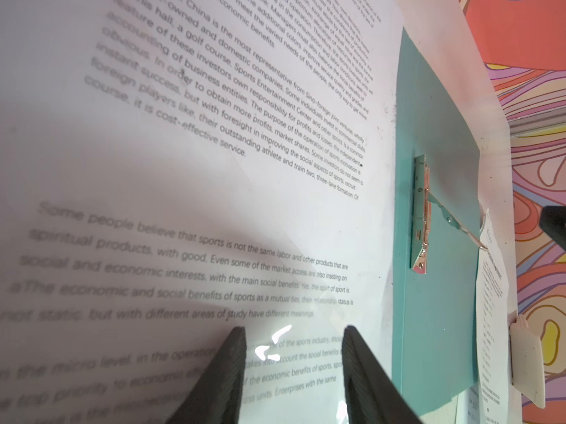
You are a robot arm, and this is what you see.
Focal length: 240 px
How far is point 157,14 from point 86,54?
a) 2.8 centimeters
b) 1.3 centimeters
a)
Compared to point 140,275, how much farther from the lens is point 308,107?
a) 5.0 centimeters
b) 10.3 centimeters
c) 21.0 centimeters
a)
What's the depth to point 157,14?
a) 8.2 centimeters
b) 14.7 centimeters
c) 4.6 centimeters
a)
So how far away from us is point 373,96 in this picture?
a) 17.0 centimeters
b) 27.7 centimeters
a)
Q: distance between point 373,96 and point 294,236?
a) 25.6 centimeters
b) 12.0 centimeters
b)
